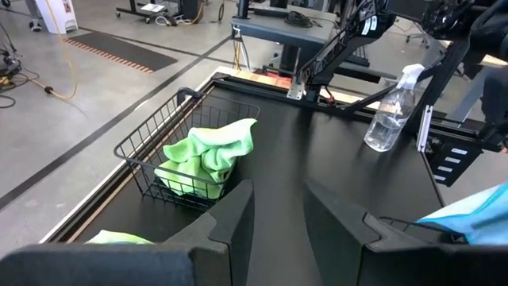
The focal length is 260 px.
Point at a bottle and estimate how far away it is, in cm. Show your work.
Pixel: (398, 102)
Endpoints: (374, 149), (417, 64)
Size in pixels = √((417 − 374)² + (149 − 64)²) = 95 px
Physical size ≈ 25.9 cm
Depth = focal length × physical size ÷ size in pixels = 260 × 25.9 ÷ 95 = 70.9 cm
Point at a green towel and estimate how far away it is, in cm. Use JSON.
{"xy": [202, 156], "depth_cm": 58.3}
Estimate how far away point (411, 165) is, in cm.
73.5
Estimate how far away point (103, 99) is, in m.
2.349
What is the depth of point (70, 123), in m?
2.034
